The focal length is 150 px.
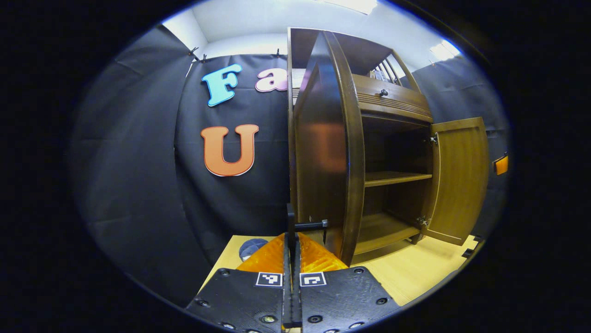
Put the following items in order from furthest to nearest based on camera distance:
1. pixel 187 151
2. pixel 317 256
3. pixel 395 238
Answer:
pixel 187 151 → pixel 395 238 → pixel 317 256

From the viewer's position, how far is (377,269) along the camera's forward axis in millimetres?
339

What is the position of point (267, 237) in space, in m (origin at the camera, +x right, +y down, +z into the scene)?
(-0.141, 0.424, 0.725)

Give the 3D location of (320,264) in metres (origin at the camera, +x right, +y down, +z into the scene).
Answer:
(0.018, 0.071, 0.077)

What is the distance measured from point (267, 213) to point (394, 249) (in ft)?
2.19

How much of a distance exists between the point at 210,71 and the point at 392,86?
985 mm

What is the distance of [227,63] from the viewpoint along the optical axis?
0.65 metres

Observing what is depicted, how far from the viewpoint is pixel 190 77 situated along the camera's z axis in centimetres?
58.9

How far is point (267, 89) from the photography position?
722mm

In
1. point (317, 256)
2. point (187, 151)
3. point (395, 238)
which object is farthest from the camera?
point (187, 151)

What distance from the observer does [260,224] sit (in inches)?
29.45

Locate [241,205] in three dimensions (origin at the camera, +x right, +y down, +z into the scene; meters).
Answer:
(-0.273, 0.216, 0.722)

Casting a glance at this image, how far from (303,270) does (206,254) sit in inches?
38.54

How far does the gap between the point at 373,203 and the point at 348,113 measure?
0.78m

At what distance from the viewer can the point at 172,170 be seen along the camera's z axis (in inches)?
21.91

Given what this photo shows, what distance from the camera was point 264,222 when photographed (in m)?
0.75

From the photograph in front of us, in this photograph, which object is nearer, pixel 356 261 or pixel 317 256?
pixel 317 256

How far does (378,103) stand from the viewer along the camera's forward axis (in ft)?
1.10

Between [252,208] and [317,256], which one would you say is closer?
[317,256]

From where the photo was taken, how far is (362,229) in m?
0.56

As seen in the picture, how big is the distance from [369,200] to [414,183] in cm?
27.7

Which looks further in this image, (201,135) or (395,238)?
(201,135)

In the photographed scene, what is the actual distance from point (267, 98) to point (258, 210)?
0.70 metres
